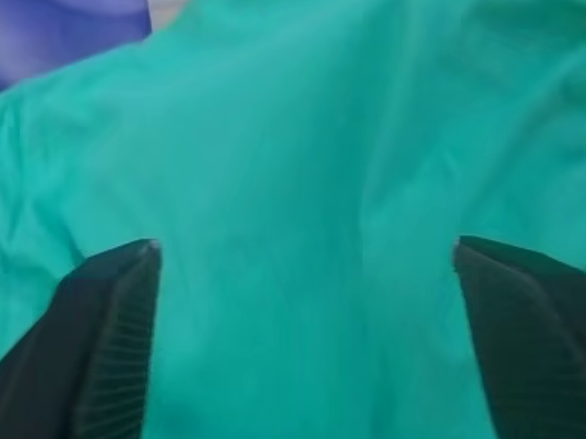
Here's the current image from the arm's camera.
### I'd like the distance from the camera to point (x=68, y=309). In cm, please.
7.5

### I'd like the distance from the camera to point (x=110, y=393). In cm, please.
7.1

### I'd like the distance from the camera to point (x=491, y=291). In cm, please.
9.2

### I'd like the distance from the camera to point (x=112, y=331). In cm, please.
7.3

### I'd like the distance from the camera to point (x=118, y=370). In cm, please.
7.4

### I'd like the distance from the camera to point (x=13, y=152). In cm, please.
26.9

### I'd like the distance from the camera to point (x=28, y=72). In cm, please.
40.1

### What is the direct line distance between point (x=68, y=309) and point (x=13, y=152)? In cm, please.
22.2

